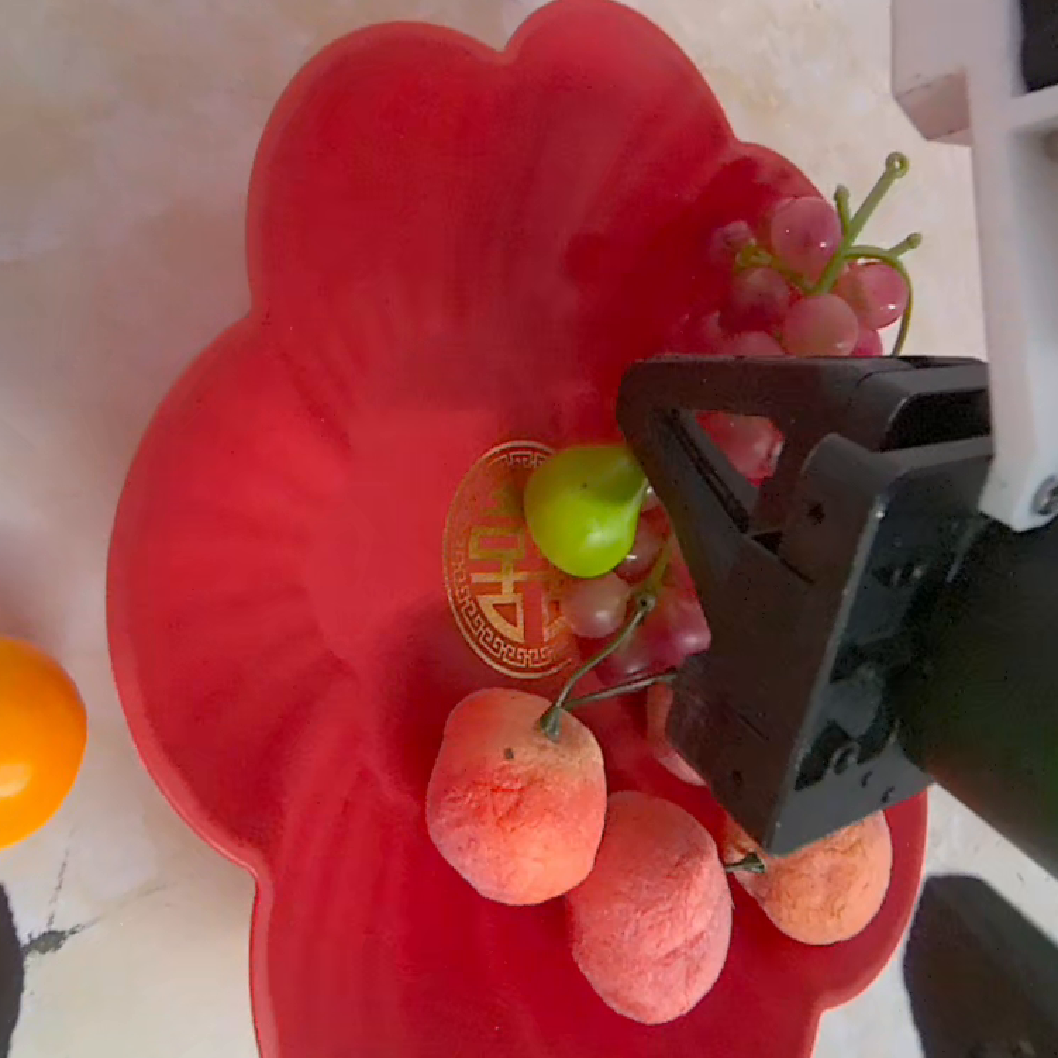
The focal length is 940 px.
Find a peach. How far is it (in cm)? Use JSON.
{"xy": [510, 798], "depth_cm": 20.1}
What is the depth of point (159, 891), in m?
0.189
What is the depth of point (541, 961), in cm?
21.8
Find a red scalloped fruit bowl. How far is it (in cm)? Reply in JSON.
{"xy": [492, 199], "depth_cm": 24.4}
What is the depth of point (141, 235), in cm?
20.6
